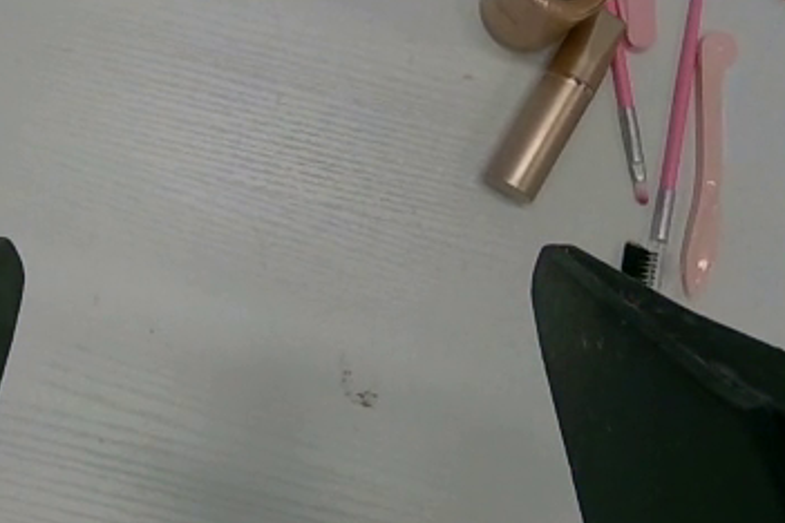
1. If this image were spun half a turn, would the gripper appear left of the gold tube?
no
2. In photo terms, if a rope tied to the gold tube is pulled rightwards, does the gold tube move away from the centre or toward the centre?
away from the centre
